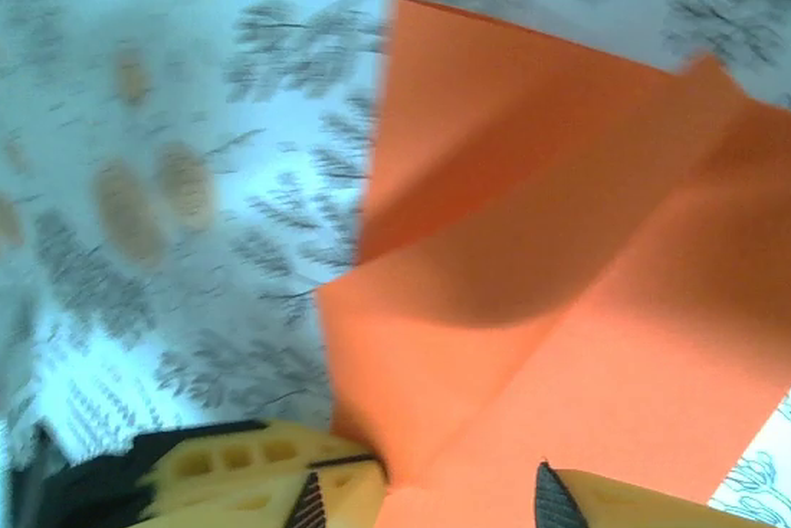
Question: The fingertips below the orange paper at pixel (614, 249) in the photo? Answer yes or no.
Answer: Yes.

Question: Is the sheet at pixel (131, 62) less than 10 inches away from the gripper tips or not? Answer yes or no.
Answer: yes

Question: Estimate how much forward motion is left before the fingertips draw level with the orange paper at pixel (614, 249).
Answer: 3.2 centimetres forward.

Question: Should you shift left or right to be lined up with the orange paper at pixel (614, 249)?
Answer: From what I can see, right.

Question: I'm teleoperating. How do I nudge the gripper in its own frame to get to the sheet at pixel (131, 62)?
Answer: The gripper should go 9.1 centimetres left, 6.0 centimetres up and 11.6 centimetres forward.

